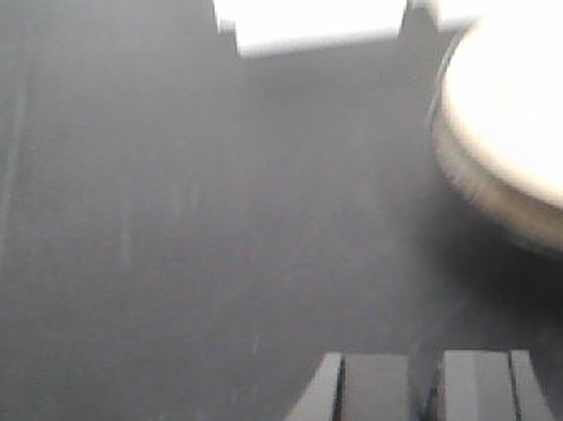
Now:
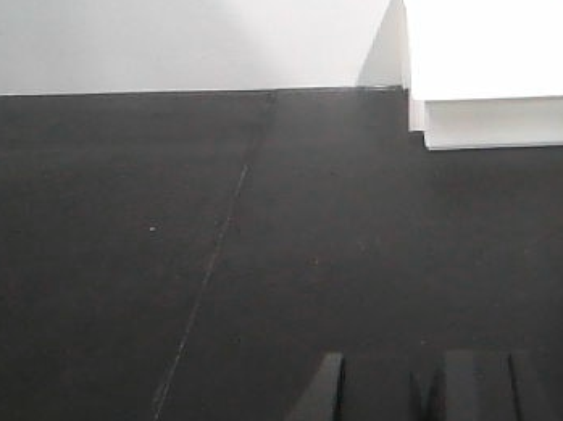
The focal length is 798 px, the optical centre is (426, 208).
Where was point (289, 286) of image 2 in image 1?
[97, 277]
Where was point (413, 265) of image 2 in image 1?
[239, 230]
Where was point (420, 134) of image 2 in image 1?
[230, 35]
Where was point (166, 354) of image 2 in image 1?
out of view
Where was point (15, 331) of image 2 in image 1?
out of view
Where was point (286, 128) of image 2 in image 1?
[66, 31]
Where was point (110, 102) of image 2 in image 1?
out of view
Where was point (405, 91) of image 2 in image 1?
out of view
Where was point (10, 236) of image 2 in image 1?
out of view
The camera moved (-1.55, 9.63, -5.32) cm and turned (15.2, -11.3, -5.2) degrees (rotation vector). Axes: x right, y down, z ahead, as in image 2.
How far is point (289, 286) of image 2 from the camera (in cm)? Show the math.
Same point in image 1: (97, 277)
Lens distortion: small
With the camera's turn undone = (97, 277) rotated by (-15.2, 11.3, 5.2) degrees = (243, 466)
Parallax in y = 466 - 286 = 180 px
Pixels from centre = 466 - 208 = 258 px
Depth = (focal length × move down - pixels from centre × move ahead) / parallax = (798 × 9.63 - 258 × (-5.32)) / 180 = (7684.74 - (-1372.56)) / 180 = 9057.3 / 180 = 50.3 cm
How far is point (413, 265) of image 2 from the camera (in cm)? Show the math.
Same point in image 1: (239, 230)
Lens distortion: small
With the camera's turn undone = (239, 230) rotated by (-15.2, 11.3, 5.2) degrees = (385, 435)
Parallax in y = 435 - 265 = 170 px
Pixels from centre = 435 - 208 = 227 px
Depth = (focal length × move down - pixels from centre × move ahead) / parallax = (798 × 9.63 - 227 × (-5.32)) / 170 = (7684.74 - (-1207.64)) / 170 = 8892.38 / 170 = 52.3 cm
